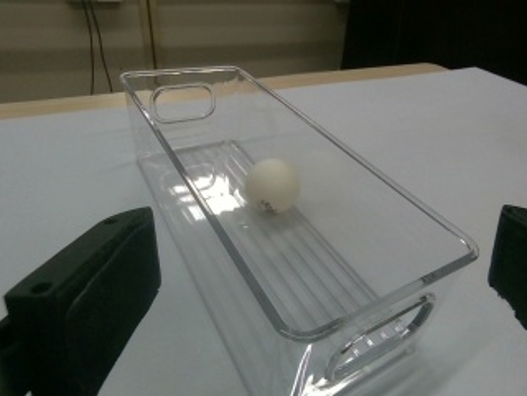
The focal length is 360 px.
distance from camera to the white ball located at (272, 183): 9.7 inches.
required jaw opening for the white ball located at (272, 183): 1.5 inches.
